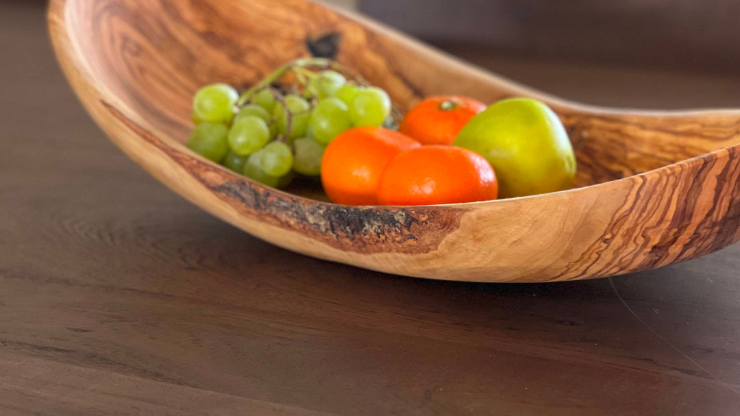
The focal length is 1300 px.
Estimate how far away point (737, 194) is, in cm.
57.3
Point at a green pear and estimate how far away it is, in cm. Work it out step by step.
Position in the image: (522, 147)
Endpoints: (474, 116), (573, 180)
Span in pixels = √((573 - 474)² + (180 - 116)²) = 118 px
Actual span ≈ 6.2 cm
Distance from the camera = focal length · actual span / span in pixels = 1300 · 6.2 / 118 = 68.3 cm
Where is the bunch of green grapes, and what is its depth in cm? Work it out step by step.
Position in the image: (281, 124)
Endpoints: (186, 142), (390, 105)
Span in pixels = √((390 - 186)² + (142 - 105)²) = 207 px
Actual span ≈ 11.8 cm
Distance from the camera = focal length · actual span / span in pixels = 1300 · 11.8 / 207 = 74.1 cm
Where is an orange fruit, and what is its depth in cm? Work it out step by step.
Position in the image: (437, 177)
Endpoints: (379, 181), (495, 175)
Span in pixels = √((495 - 379)² + (181 - 175)²) = 116 px
Actual span ≈ 5.6 cm
Distance from the camera = focal length · actual span / span in pixels = 1300 · 5.6 / 116 = 62.8 cm
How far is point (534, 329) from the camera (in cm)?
60.6
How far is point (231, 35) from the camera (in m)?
0.900
